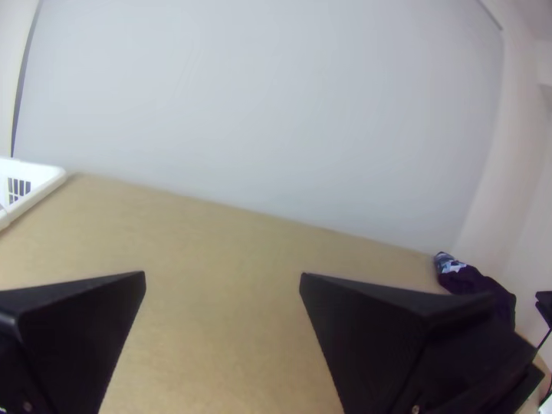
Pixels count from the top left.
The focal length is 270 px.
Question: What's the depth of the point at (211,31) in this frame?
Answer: 0.566m

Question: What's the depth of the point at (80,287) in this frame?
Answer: 0.056m

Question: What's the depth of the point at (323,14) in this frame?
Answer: 0.597m

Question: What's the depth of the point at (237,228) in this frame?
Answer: 0.441m

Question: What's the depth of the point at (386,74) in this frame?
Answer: 0.696m

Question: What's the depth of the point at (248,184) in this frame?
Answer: 0.745m

